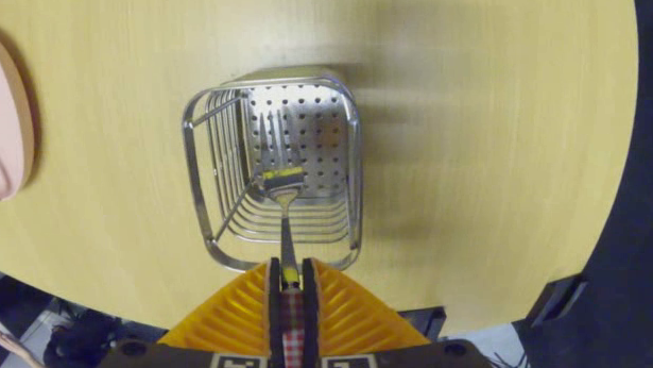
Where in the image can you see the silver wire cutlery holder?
(325,137)

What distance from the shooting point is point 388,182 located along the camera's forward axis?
0.847 feet

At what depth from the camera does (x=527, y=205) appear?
27.1 cm

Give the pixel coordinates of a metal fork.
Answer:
(285,195)

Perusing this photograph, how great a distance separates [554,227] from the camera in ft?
0.94

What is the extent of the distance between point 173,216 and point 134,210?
41 mm

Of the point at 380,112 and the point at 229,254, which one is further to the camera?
the point at 229,254

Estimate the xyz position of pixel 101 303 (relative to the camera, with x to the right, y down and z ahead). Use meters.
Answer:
(-0.289, 0.206, 0.361)

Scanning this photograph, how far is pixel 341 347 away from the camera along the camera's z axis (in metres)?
0.09

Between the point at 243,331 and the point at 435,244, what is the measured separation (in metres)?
0.23

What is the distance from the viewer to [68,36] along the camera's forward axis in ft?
0.67

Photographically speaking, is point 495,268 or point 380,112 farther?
point 495,268

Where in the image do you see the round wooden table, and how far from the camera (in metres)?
(436, 77), 0.220 metres

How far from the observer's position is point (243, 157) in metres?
0.24

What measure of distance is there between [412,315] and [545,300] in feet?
0.56

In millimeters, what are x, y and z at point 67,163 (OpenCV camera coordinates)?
(-248, -8, 262)

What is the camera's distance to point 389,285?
31.1 cm

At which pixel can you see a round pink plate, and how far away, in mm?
(7, 126), 237 mm

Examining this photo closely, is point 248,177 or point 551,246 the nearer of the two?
point 248,177

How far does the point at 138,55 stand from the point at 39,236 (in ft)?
1.01

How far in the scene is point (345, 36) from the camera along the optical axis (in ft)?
0.68
